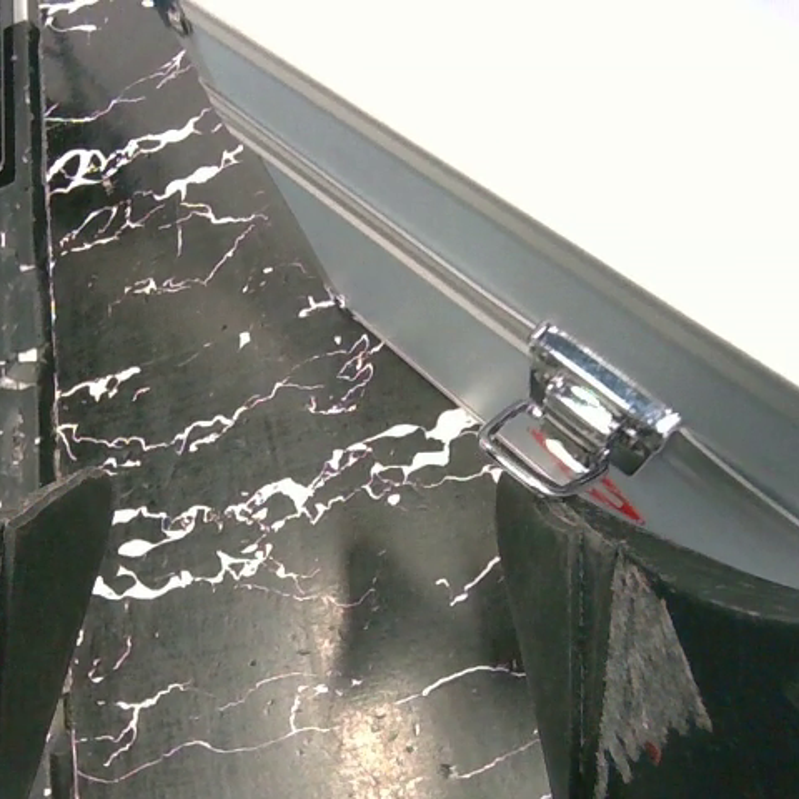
which way to nudge the arm for the chrome latch @ (586,406), left or right
1) right
2) left

1

